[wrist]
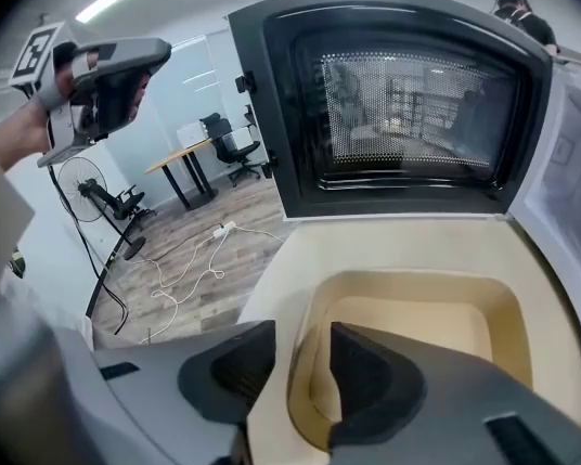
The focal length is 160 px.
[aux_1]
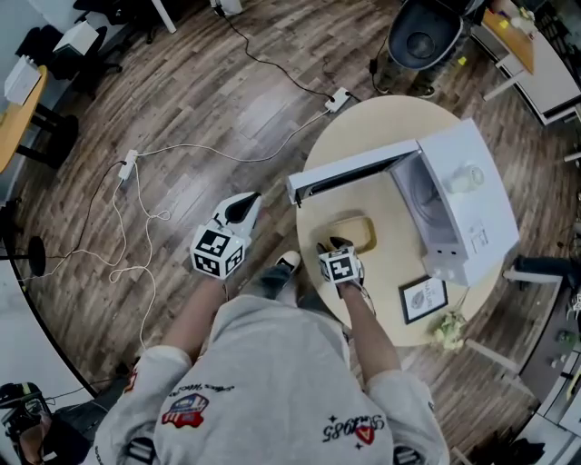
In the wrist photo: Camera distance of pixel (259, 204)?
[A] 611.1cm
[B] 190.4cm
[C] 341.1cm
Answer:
B
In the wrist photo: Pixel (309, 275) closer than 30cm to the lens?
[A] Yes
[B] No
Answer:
A
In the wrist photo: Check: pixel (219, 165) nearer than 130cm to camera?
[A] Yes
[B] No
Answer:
B
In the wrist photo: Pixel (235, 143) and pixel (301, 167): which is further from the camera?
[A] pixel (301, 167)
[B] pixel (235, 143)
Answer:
B
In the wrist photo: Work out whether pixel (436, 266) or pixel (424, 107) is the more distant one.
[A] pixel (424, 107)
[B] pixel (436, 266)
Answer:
B
